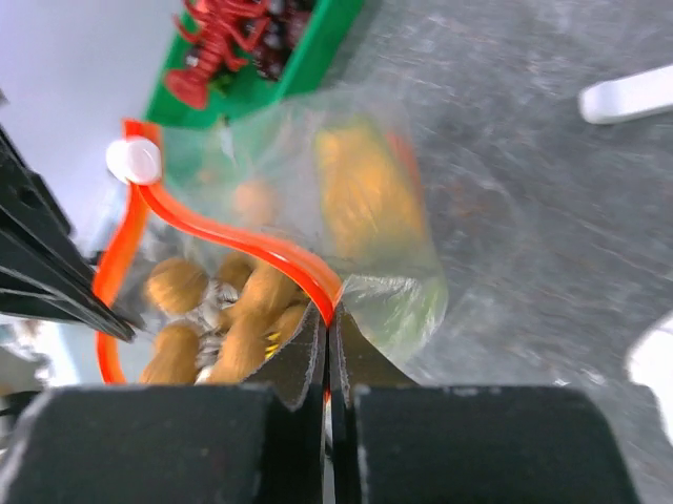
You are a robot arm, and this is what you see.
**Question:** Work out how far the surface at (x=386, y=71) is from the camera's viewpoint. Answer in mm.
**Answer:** 457 millimeters

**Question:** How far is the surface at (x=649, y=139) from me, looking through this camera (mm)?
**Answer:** 324 millimeters

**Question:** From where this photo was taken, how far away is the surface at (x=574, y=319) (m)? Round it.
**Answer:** 0.35 meters

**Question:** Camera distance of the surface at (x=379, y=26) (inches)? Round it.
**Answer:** 18 inches

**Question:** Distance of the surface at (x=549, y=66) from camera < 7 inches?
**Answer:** No

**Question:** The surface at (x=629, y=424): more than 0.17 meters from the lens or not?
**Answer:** Yes

